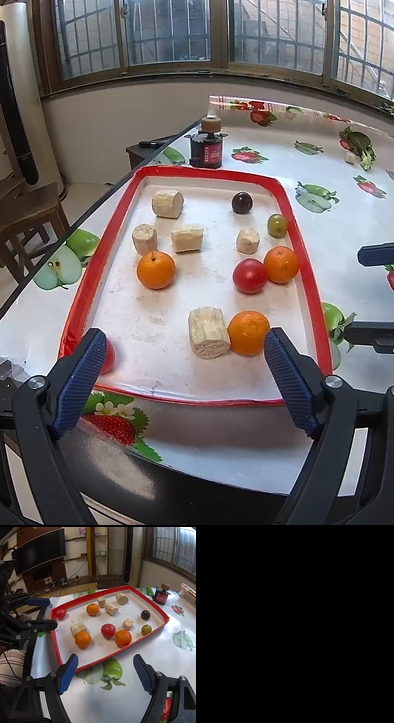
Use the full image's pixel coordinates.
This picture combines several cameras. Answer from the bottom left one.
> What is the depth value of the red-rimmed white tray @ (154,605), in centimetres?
I'd say 25.6 centimetres.
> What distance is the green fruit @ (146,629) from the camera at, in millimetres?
About 199 millimetres.
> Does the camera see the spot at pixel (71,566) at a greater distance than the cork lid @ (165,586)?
Yes
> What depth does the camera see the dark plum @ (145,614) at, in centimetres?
23.4 centimetres, roughly.
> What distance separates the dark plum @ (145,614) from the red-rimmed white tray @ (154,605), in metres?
My estimate is 0.064 metres.
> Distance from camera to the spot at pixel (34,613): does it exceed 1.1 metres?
Yes
